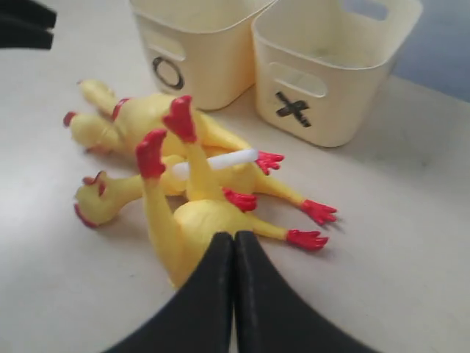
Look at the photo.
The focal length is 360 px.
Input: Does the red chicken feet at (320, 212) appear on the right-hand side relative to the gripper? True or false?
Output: true
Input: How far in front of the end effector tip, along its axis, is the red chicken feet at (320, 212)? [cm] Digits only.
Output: 28.4
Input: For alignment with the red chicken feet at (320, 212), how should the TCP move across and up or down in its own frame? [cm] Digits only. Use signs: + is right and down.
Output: 10.8, 13.7
